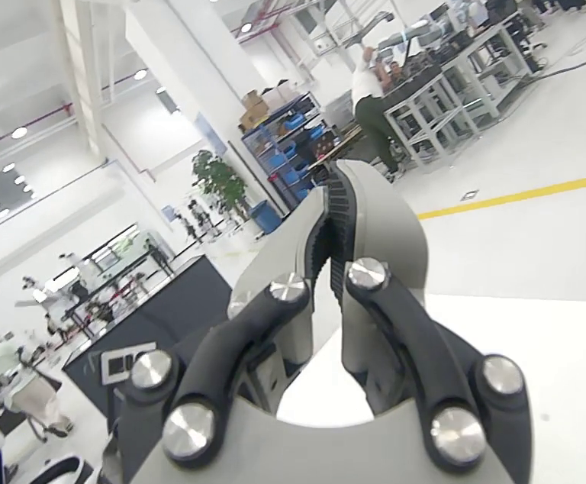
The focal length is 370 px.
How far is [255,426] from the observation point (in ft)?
0.224

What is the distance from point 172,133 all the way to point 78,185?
1.809 m

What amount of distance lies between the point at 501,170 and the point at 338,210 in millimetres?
2902

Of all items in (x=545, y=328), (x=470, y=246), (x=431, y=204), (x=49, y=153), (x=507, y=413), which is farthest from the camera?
(x=49, y=153)

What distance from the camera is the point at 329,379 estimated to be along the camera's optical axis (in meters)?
0.763

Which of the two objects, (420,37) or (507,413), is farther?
(420,37)

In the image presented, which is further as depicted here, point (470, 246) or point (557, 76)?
point (557, 76)

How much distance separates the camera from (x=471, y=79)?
126.87 inches

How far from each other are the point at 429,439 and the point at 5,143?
24.550ft

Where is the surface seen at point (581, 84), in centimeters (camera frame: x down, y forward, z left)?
(-128.7, 266.2, -242.7)

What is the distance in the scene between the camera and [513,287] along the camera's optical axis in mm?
1609

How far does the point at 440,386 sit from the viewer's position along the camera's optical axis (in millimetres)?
69

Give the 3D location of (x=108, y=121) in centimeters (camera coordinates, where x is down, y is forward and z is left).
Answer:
(-201.5, 607.5, 307.2)

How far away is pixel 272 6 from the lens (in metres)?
5.773

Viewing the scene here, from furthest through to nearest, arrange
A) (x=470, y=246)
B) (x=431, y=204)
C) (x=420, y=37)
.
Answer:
(x=420, y=37) → (x=431, y=204) → (x=470, y=246)

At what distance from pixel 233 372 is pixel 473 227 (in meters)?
2.431

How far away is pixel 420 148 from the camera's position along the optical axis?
3.931m

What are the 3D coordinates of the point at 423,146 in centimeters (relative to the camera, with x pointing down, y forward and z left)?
(-107.1, 391.8, -152.5)

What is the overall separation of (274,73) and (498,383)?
6.456 meters

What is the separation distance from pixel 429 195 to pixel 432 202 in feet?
0.644

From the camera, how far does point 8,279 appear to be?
5764 mm

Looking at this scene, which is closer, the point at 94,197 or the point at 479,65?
the point at 479,65

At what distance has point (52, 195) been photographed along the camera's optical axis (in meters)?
6.085
